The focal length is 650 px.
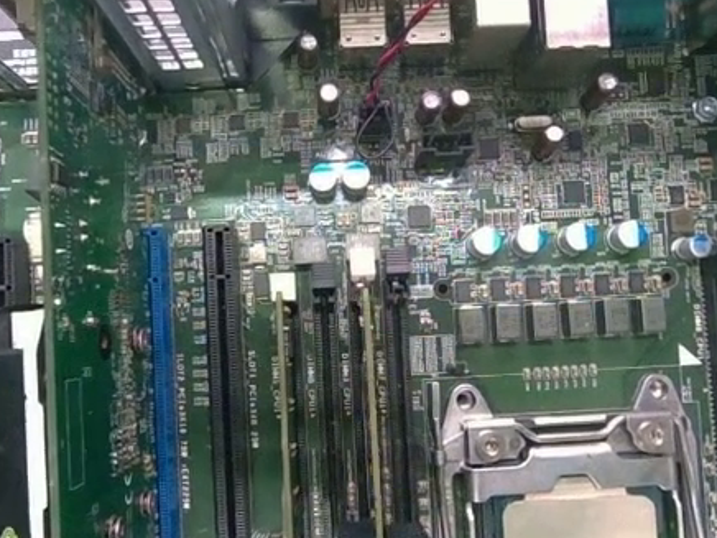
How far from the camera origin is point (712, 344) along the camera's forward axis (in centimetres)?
19.1

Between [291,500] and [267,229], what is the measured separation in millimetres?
77

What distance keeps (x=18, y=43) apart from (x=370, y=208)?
101mm

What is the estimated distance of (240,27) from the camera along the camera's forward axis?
0.597 feet

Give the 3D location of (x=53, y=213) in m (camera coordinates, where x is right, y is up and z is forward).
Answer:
(-0.057, 0.010, 0.119)

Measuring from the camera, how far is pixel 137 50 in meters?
0.167

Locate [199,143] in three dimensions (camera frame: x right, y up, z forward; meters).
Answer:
(-0.047, 0.037, 0.193)

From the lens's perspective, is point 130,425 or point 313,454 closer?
point 130,425

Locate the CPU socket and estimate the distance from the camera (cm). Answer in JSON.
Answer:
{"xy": [579, 528], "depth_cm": 17.8}

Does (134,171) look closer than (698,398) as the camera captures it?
Yes

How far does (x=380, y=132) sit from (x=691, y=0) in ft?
0.318

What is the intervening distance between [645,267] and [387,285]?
78mm

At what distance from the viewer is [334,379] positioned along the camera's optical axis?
0.184 meters

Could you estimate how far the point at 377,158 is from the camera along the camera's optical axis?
0.194 metres

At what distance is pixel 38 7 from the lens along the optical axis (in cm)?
12.4

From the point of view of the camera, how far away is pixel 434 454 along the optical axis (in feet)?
0.600

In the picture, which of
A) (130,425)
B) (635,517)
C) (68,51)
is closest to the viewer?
(68,51)

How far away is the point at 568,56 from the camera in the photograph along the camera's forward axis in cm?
17.6
